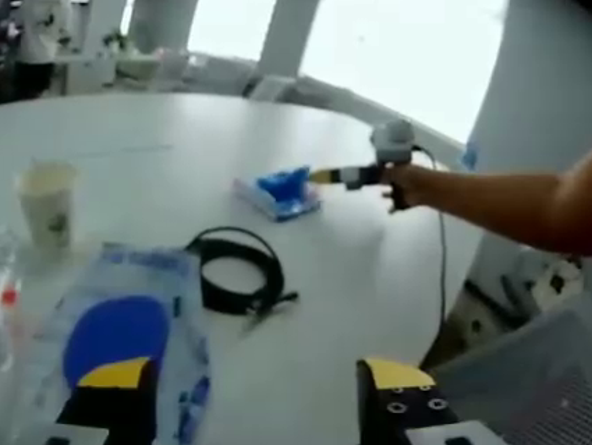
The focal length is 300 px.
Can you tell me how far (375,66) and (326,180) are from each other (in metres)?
2.322

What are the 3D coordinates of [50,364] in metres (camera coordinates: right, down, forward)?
(-0.165, 0.098, 0.133)

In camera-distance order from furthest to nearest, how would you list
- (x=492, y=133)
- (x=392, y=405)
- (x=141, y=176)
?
1. (x=492, y=133)
2. (x=141, y=176)
3. (x=392, y=405)

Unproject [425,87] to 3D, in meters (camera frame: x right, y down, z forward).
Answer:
(1.074, -1.082, 2.051)

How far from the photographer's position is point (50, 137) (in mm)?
441

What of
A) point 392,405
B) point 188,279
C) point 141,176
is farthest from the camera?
point 141,176

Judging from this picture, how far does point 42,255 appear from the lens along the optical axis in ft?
0.708

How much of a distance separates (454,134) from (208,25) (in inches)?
141.37

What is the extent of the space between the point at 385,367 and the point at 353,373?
0.160 metres

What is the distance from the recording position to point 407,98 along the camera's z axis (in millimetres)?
2181

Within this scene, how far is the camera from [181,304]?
0.221m

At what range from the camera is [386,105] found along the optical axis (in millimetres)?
2318

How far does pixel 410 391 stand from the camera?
0.085m

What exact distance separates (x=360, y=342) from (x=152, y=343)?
0.643 ft

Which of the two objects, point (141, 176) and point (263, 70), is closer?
point (141, 176)

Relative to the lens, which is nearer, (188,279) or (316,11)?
(188,279)

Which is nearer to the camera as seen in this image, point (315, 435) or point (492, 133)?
point (315, 435)

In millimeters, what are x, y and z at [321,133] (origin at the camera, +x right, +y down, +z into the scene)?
(102, -343, 1107)

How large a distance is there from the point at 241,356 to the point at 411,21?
8.855 feet

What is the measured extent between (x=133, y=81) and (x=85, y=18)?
2886mm

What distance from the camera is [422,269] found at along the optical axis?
44.9 centimetres

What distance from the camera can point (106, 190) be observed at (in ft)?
1.152

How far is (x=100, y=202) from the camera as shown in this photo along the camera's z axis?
324 mm
